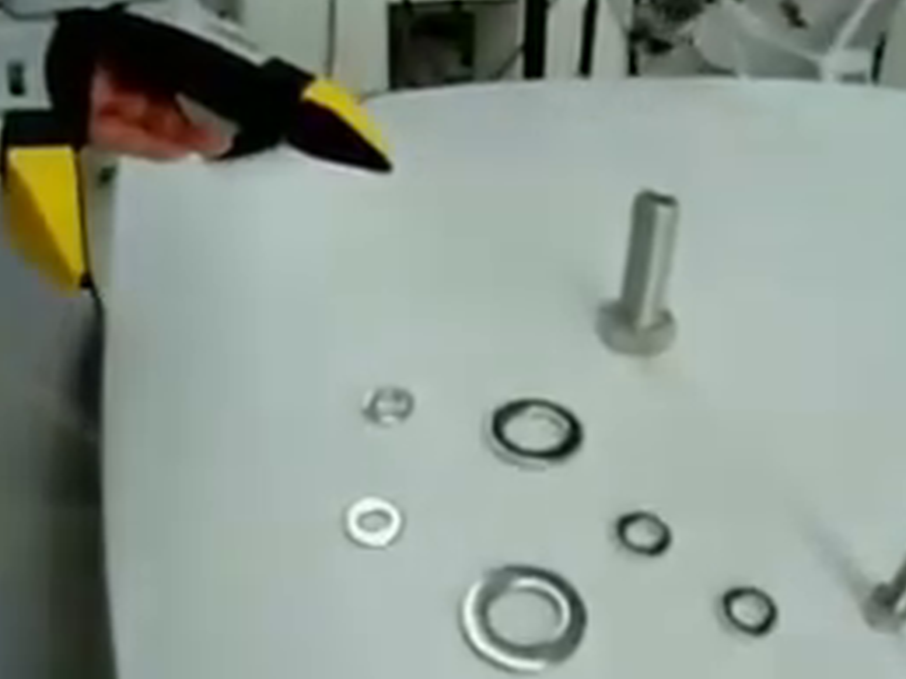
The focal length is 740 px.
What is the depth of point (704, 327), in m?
0.329
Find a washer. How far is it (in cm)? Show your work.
Pixel: (512, 582)
Endpoints: (463, 621), (585, 621)
Apparent size = 585 − 463 = 122 px
True size ≈ 3.5 cm
Depth = focal length × true size / apparent size = 740 × 3.5 / 122 = 21.2 cm
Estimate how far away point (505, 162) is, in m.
0.480
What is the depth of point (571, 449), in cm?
26.4
